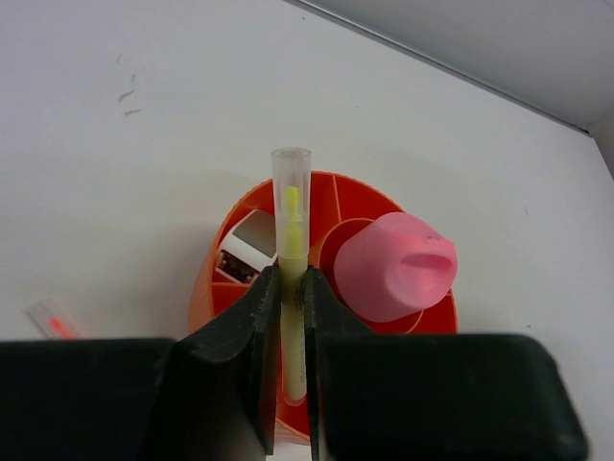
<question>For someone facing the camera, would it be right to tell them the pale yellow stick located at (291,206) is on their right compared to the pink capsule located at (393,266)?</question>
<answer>Yes.</answer>
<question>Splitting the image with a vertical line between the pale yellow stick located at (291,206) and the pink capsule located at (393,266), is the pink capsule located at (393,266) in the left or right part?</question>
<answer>Right.</answer>
